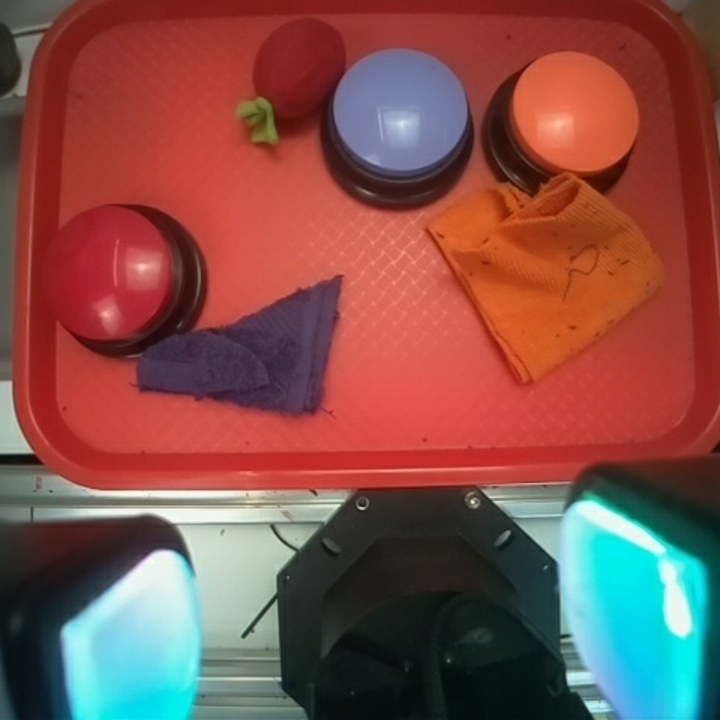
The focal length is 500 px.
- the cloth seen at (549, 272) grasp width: 9.3 cm.
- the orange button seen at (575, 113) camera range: 25.3 cm.
